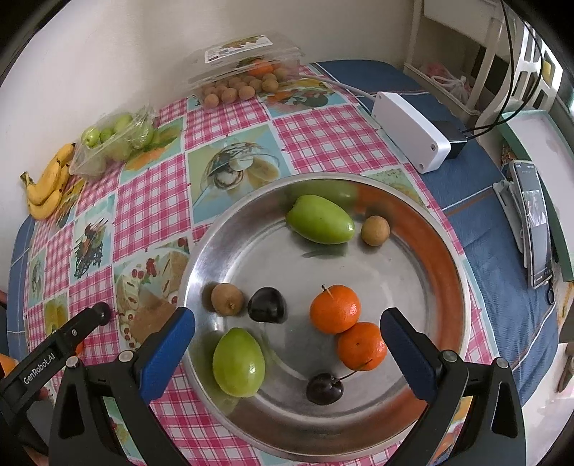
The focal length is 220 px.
What is the depth value of the cherry at pixel <324, 388>?
about 130 millimetres
If I'm looking through this camera, how far away is the tray at pixel <441, 229>?
about 149 millimetres
What does the dark plum at pixel <267, 305> measure across?
about 30 millimetres
Which is the more faraway one, the dark plum at pixel <267, 305> or the white power box at pixel <411, 131>?
the white power box
